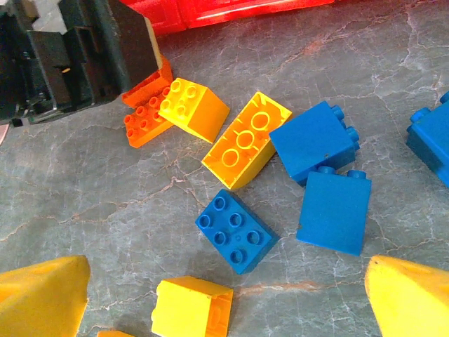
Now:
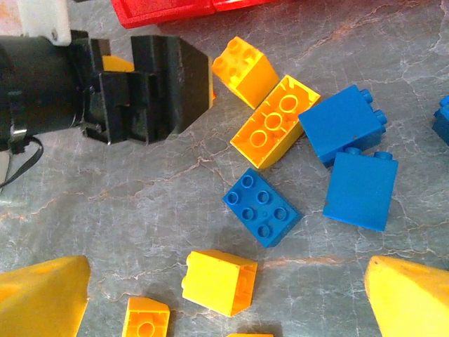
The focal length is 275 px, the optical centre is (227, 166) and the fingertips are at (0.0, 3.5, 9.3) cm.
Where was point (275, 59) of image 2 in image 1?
[248, 75]
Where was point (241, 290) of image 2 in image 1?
[215, 321]
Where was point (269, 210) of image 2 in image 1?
[242, 233]
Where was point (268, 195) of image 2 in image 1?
[241, 218]
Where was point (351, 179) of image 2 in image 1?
[324, 200]
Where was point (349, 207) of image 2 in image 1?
[322, 230]
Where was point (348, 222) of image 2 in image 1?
[322, 246]
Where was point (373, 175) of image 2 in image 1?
[346, 195]
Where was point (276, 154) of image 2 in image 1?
[249, 174]
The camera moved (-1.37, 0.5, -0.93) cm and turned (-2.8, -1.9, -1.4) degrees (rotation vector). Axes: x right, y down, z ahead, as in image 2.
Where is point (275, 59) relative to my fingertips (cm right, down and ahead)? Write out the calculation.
Match in image 1: (248, 75)
Lens distortion: small
Without the rotation = (248, 75) rotated by (2.8, 1.9, 1.4) degrees = (260, 60)
Parallax in x = 260 - 275 = -15 px
Pixels from centre = 260 - 227 = 33 px
Depth = (focal length * move right - pixels from centre * move ahead) / parallax = (275 * (-1.37) - 33 * (-0.93)) / (-15) = (-376.75 - (-30.69)) / (-15) = -346.06 / (-15) = 23.1 cm
Right of the camera = (x - centre x) * depth / focal length = (275 - 227) * 23.1 / 275 = 4.0 cm
Down from the camera = (y - centre y) * depth / focal length = (59 - 166) * 23.1 / 275 = -9.0 cm
From the fingertips = (right, down, depth) - fingertips = (4.0, -9.0, 23.1) - (0.0, 3.5, 9.3) = (4.0, -12.5, 13.8) cm
Between the fingers? no
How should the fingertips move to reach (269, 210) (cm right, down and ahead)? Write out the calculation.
Match in image 1: (242, 233)
Lens distortion: small
Without the rotation = (242, 233) rotated by (2.8, 1.9, 1.4) degrees = (249, 220)
Parallax in x = 249 - 269 = -20 px
Pixels from centre = 249 - 227 = 22 px
Depth = (focal length * move right - pixels from centre * move ahead) / parallax = (275 * (-1.37) - 22 * (-0.93)) / (-20) = (-376.75 - (-20.46)) / (-20) = -356.29 / (-20) = 17.8 cm
Right of the camera = (x - centre x) * depth / focal length = (269 - 227) * 17.8 / 275 = 2.7 cm
Down from the camera = (y - centre y) * depth / focal length = (210 - 166) * 17.8 / 275 = 2.8 cm
From the fingertips = (right, down, depth) - fingertips = (2.7, 2.8, 17.8) - (0.0, 3.5, 9.3) = (2.7, -0.7, 8.5) cm
Between the fingers? no
